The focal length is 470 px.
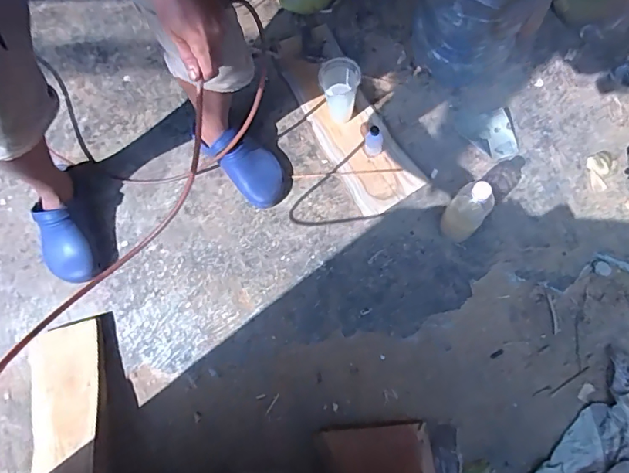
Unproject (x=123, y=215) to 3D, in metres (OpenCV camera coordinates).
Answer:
(-0.429, -0.053, 1.118)

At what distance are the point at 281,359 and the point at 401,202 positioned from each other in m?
0.445

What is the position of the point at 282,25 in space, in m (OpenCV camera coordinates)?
(-0.083, -0.556, 1.210)

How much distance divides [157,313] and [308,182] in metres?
0.437

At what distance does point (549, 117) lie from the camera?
3.646 feet

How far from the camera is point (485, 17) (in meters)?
0.899

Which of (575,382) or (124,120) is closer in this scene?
(575,382)

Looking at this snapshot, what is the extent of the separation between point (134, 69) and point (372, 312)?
83.9cm

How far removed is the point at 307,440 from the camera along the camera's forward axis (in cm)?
106.5

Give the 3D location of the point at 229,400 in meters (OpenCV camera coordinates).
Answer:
(-0.178, 0.351, 1.082)

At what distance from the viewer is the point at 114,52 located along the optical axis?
1.215m

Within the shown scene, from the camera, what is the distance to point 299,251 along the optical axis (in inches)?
42.53

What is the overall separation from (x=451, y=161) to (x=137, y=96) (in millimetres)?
785

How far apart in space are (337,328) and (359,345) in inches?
2.82

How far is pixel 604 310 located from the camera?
1032mm

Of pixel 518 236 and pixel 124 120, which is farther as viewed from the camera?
pixel 124 120

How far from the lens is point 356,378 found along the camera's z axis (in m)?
1.085

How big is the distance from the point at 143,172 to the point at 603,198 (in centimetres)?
107.8

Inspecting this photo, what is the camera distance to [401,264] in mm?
1058

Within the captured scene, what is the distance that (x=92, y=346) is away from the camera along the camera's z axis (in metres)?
1.054
